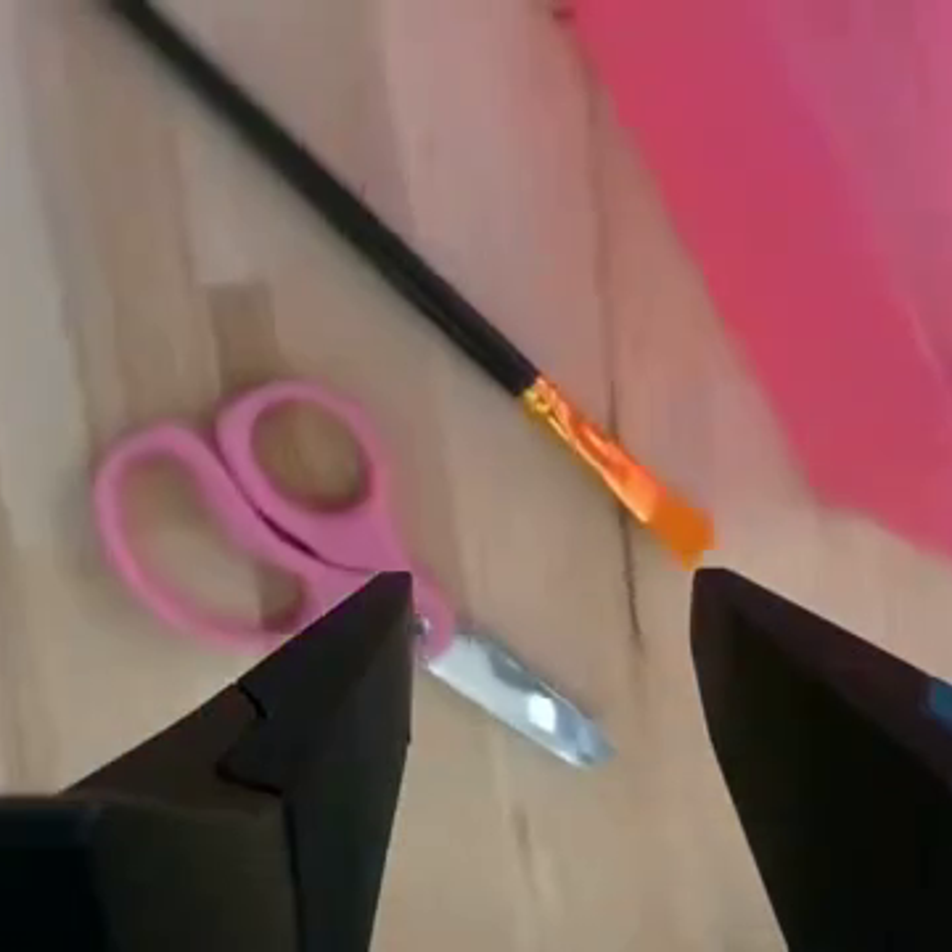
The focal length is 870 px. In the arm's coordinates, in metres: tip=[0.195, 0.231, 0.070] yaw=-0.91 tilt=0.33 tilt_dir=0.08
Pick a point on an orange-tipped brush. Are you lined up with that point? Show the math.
Orange-tipped brush: at (442, 294)
Where the gripper would land: (466, 523)
Gap right in the image ≈ -0.006 m
Gap up in the image ≈ 0.049 m
Image right, in the arm's axes = (cos(yaw), sin(yaw)) = (cos(-0.91), sin(-0.91)) = (0.614, -0.790)
Image up, in the arm's axes = (-sin(yaw), cos(yaw)) = (0.790, 0.614)
Move = gap right × image right + gap up × image up = -0.006 × (0.614, -0.790) + 0.049 × (0.790, 0.614) = (0.035, 0.035) m
Goal = tip + move = (0.195, 0.231) + (0.035, 0.035) = (0.230, 0.266) m
Length of the move = √(0.035² + 0.035²) = 0.049 m
Lined up (within 0.02 m)? 0.049 ≥ 0.02, so no
